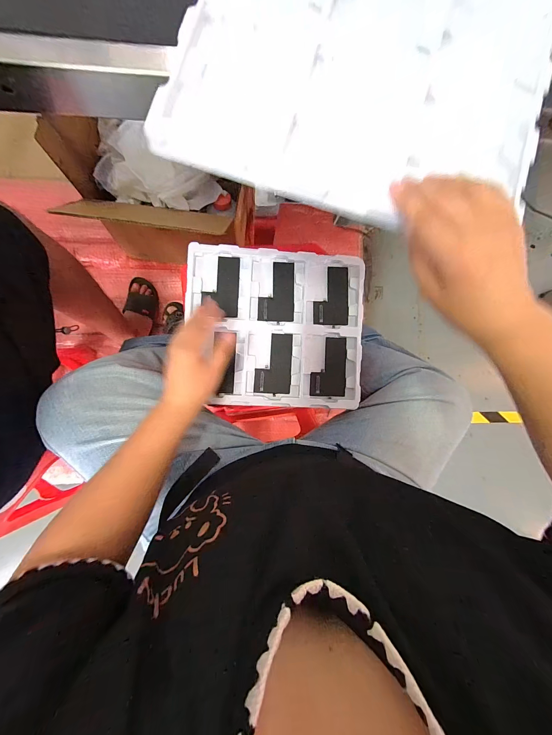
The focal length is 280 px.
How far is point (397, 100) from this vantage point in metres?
0.238

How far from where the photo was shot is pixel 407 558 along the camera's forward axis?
33.0 centimetres

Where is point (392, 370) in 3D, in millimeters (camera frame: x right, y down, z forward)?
(250, 6, 592)

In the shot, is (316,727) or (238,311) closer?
(316,727)

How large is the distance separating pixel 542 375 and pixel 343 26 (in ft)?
1.126

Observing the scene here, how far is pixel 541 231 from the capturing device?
113.2 centimetres

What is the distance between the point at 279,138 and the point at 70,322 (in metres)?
0.707

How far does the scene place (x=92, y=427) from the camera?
401mm

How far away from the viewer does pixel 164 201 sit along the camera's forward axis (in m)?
0.661

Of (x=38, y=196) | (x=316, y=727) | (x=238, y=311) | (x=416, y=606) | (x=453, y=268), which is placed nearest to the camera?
(x=316, y=727)

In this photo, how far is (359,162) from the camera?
23.1 centimetres

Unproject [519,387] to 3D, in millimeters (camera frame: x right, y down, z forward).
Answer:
(208, 17, 237)

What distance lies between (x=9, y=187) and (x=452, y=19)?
128.2 cm

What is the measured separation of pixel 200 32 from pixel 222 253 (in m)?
0.274

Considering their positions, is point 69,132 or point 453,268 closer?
point 453,268

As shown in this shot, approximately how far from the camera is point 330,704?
13.8cm

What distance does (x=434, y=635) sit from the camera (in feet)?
0.949

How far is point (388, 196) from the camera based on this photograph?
0.741ft

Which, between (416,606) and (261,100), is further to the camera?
(416,606)

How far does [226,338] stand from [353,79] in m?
0.281

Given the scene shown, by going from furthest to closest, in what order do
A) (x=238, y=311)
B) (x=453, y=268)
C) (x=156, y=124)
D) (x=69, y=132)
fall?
(x=69, y=132), (x=238, y=311), (x=156, y=124), (x=453, y=268)

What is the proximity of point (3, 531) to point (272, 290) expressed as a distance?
770mm

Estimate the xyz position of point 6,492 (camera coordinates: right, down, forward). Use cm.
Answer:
(-40.0, 18.6, 41.1)
